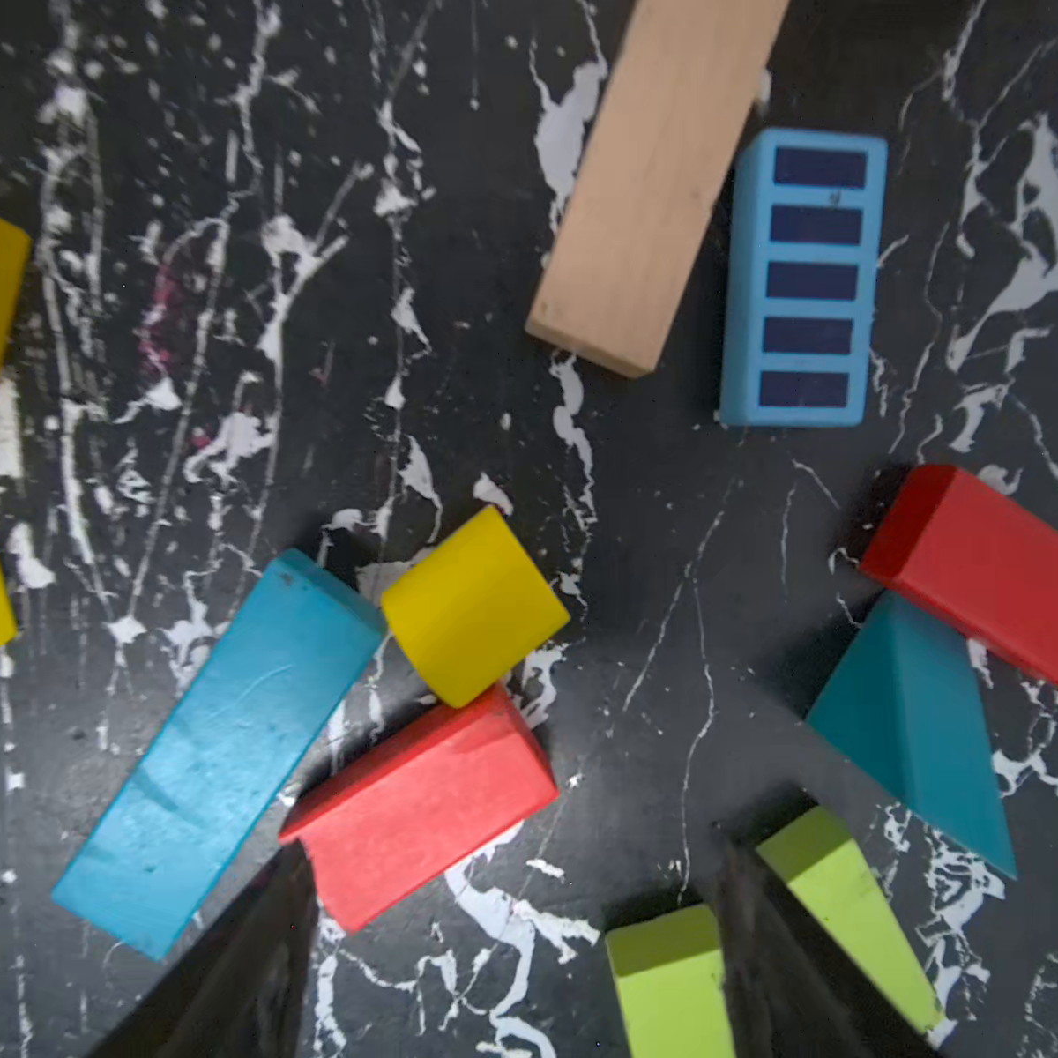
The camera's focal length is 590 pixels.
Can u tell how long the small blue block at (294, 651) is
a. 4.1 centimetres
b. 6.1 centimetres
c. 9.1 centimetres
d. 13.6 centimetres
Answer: c. 9.1 centimetres
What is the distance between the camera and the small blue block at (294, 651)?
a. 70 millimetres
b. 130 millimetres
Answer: b. 130 millimetres
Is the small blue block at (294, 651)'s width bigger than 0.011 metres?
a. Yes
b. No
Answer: a. Yes
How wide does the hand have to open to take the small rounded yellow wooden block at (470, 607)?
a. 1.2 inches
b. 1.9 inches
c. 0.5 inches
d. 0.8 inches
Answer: a. 1.2 inches
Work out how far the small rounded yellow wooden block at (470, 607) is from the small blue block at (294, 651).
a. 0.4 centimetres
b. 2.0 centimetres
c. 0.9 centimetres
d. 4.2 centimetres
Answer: d. 4.2 centimetres
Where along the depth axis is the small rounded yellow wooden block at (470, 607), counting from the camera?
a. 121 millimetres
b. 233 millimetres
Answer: a. 121 millimetres
